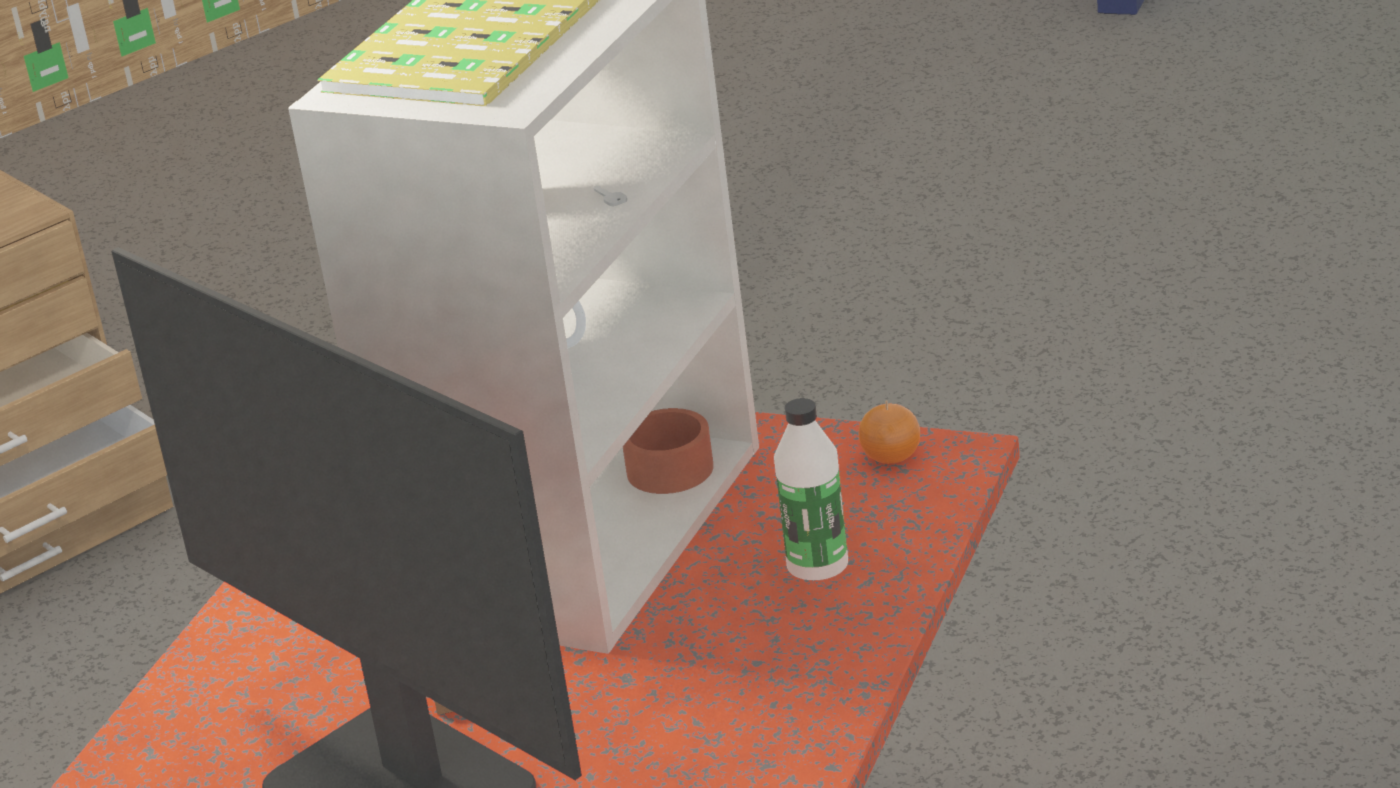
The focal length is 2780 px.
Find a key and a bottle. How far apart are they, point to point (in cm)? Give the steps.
Key: at (611, 197), depth ≈ 265.6 cm
Bottle: at (810, 496), depth ≈ 268.7 cm
Offset across the image ≈ 34.5 cm
Depth offset = 268.7 - 265.6 = 3.1 cm
Straight-line distance = √(offset across the image² + depth offset²) = √(34.5² + 3.1²) = 34.6 cm
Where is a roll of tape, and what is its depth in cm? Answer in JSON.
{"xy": [669, 452], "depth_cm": 285.4}
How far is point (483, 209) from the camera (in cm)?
245.1
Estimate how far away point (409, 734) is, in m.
2.475
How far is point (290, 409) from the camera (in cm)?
234.5
